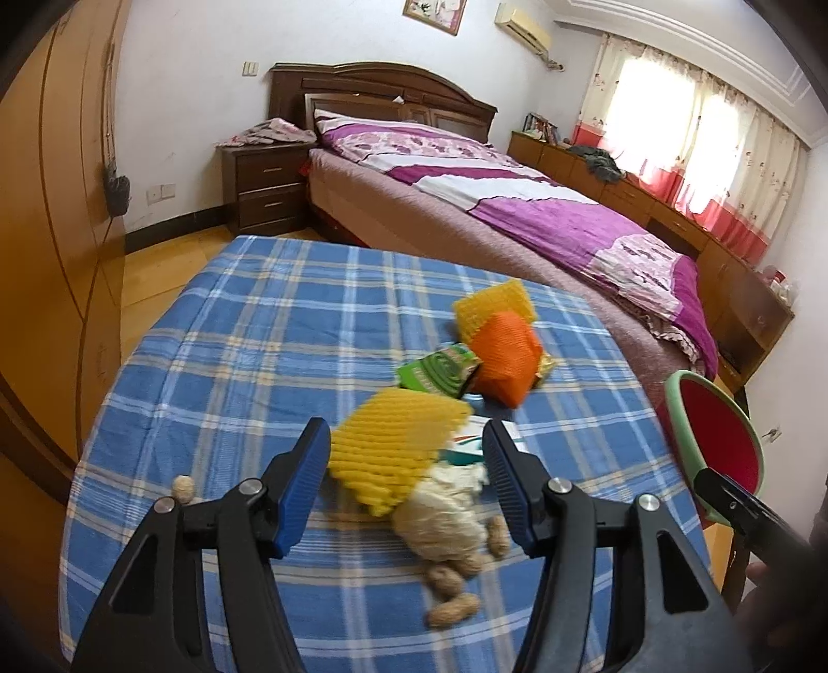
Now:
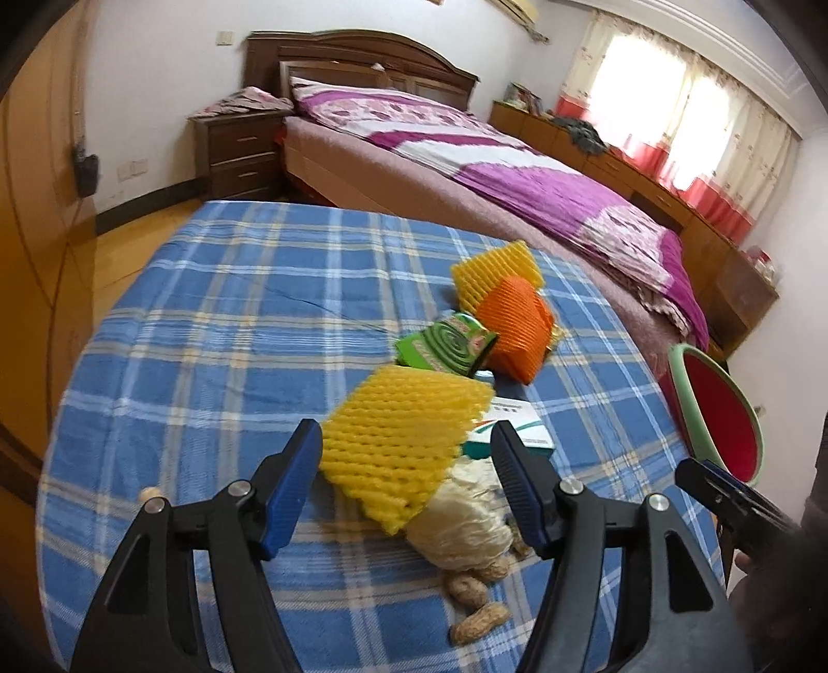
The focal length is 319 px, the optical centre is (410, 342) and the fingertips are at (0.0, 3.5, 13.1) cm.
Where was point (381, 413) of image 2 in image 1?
[378, 424]
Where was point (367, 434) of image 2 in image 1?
[365, 440]
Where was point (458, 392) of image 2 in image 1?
[443, 410]
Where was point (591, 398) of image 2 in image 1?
[580, 422]
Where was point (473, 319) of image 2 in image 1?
[468, 349]
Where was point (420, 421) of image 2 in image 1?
[409, 431]
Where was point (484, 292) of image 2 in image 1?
[480, 326]
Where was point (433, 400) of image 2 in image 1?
[421, 416]
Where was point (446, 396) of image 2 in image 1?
[433, 413]
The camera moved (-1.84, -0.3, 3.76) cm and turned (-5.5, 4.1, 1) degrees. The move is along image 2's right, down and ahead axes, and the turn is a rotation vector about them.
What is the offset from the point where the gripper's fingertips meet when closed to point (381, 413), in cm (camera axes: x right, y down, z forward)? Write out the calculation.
In image 1: (378, 424)
Lens distortion: small
With the camera's turn undone = (378, 424) rotated by (5.5, -4.1, -1) degrees = (357, 393)
Shift in x = 357 − 381 = -24 px
Pixels from centre = 357 − 410 = -53 px
Depth = (focal length × move right − pixels from centre × move ahead) / shift = (319 × (-1.84) − (-53) × 3.76) / (-24) = (-586.96 − (-199.28)) / (-24) = -387.68 / (-24) = 16.2 cm
Right of the camera = (x − centre x) × depth / focal length = (381 − 410) × 16.2 / 319 = -1.5 cm
Down from the camera = (y − centre y) × depth / focal length = (413 − 342) × 16.2 / 319 = 3.6 cm
From the fingertips = (right, down, depth) − fingertips = (-1.5, 3.6, 16.2) − (0.0, 3.5, 13.1) = (-1.5, 0.1, 3.1) cm
Between the fingers? no
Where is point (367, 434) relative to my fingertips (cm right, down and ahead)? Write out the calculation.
In image 1: (365, 440)
Lens distortion: small
With the camera's turn undone = (365, 440) rotated by (5.5, -4.1, -1) degrees = (344, 409)
Shift in y = 409 − 434 = -25 px
Pixels from centre = 409 − 342 = 67 px
Depth = (focal length × move down − pixels from centre × move ahead) / shift = (319 × (-0.3) − 67 × 3.76) / (-25) = (-95.7 − 251.92) / (-25) = -347.62 / (-25) = 13.9 cm
Right of the camera ≈ -1.9 cm
Down from the camera ≈ 4.2 cm
From the fingertips = (right, down, depth) − fingertips = (-1.9, 4.2, 13.9) − (0.0, 3.5, 13.1) = (-1.9, 0.7, 0.8) cm
Between the fingers? maybe
